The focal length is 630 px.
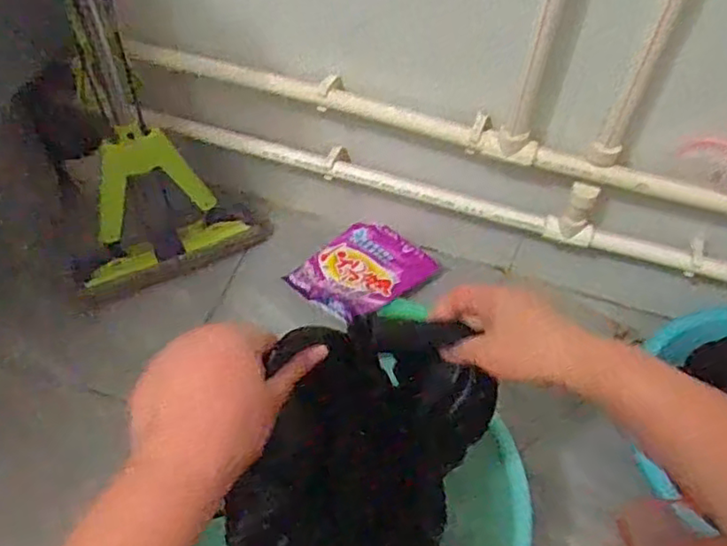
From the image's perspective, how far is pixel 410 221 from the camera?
1.07 meters

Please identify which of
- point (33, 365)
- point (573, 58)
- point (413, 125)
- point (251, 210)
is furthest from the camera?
point (251, 210)

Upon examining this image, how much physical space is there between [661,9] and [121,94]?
0.61m

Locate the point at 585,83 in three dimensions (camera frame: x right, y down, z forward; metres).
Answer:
(0.241, -0.205, 0.681)

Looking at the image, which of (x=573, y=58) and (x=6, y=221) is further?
(x=6, y=221)

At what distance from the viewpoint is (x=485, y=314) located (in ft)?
1.54

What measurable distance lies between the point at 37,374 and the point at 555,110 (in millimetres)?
773

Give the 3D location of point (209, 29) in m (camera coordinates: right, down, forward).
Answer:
(-0.198, -0.312, 0.807)

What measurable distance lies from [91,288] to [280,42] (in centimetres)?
43.7

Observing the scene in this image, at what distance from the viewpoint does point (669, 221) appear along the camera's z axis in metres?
0.82

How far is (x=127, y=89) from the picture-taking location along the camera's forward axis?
0.79 m

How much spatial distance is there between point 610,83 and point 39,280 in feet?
2.51

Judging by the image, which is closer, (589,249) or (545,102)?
(545,102)

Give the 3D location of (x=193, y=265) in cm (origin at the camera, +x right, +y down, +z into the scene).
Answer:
(-25.8, -1.1, 95.4)

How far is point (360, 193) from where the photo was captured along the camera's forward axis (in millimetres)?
1075

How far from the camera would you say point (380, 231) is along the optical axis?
3.363 feet

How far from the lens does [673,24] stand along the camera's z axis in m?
0.58

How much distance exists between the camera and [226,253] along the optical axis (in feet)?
3.19

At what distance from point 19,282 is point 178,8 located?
0.42 metres

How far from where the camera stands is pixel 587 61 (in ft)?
2.19

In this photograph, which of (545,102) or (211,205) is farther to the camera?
(211,205)

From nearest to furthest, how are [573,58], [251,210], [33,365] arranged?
[573,58], [33,365], [251,210]

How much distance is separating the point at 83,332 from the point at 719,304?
2.959 ft
